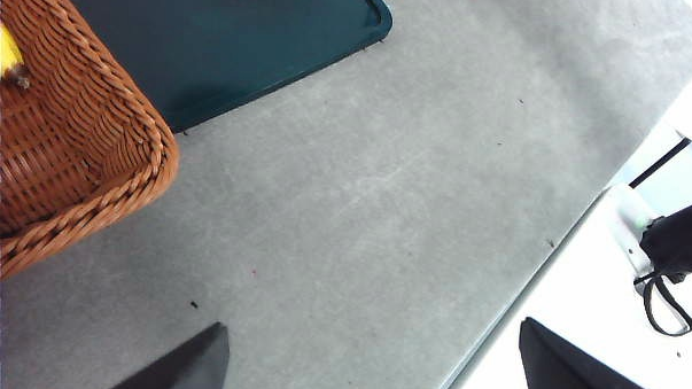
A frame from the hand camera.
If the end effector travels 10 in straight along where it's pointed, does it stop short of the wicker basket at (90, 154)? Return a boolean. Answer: false
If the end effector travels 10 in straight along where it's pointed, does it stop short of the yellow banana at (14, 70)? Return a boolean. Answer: false
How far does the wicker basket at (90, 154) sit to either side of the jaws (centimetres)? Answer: 17.4 cm left
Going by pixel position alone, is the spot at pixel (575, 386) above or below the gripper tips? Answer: below
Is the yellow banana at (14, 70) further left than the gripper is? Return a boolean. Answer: true
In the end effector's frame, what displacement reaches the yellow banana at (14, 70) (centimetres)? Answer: 20.0 cm left; 4.2 cm up; 19.1 cm forward
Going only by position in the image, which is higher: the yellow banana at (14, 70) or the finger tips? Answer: the yellow banana at (14, 70)
